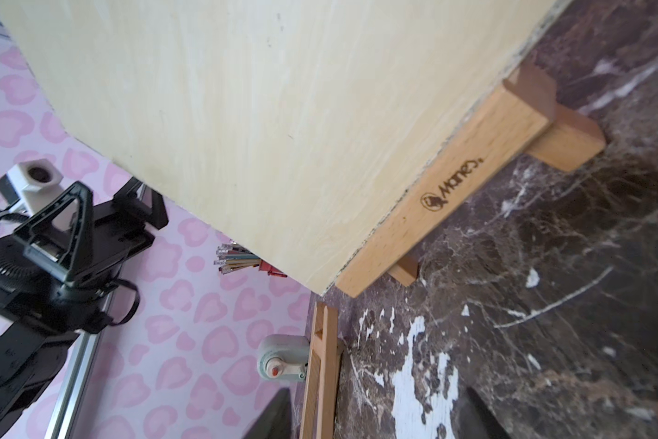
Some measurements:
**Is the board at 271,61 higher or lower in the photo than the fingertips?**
Higher.

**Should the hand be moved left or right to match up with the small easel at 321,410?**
Left.

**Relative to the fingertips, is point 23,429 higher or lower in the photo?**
Lower.

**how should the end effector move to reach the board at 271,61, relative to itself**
0.049 m left, then 0.075 m up, then 0.095 m forward.

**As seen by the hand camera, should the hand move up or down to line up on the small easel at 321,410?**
Down.

